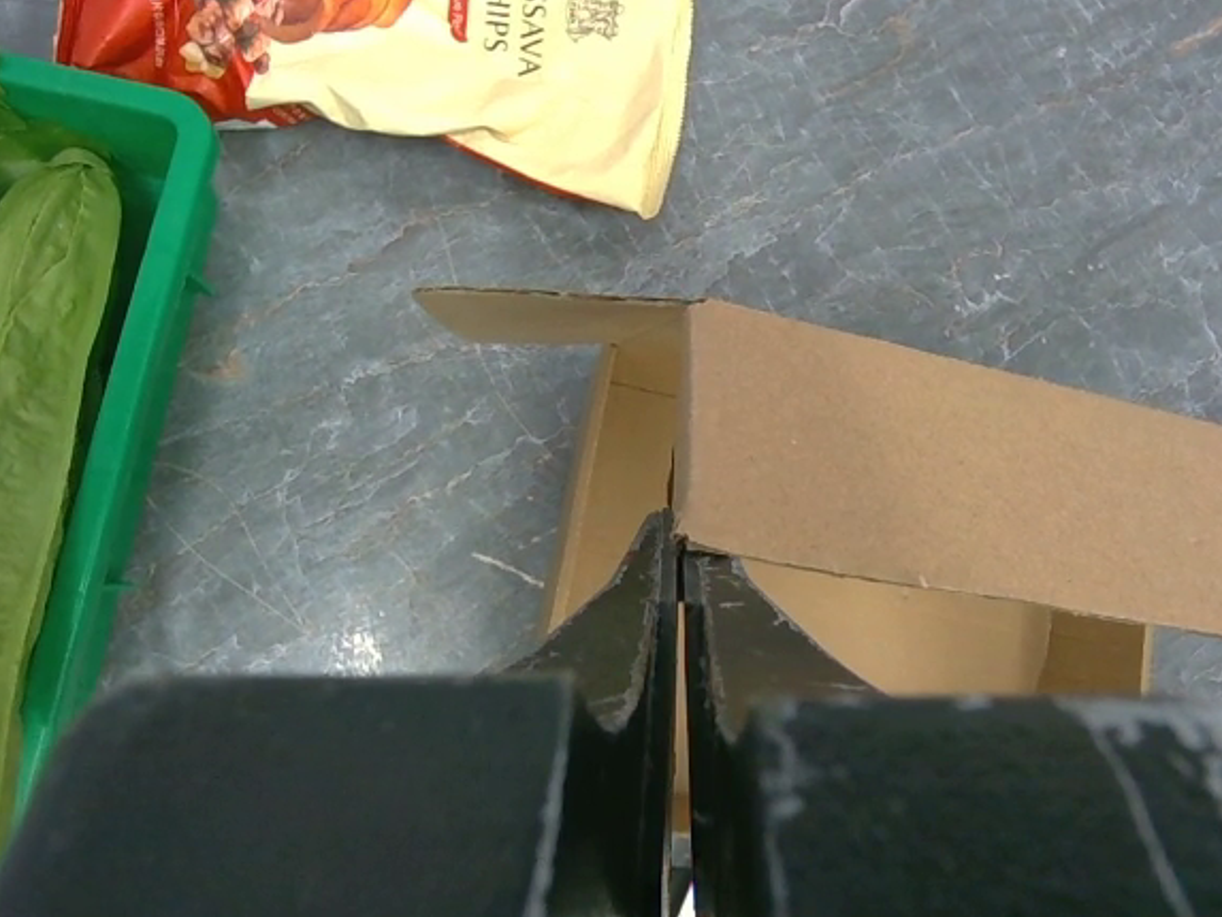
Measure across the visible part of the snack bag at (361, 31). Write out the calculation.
Actual span ≈ 25.7 cm
Edge pixels: (62, 2), (686, 64)
Span in pixels = √((686 − 62)² + (64 − 2)²) = 627 px
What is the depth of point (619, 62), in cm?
38.9
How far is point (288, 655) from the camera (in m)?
0.35
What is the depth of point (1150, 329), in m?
0.47
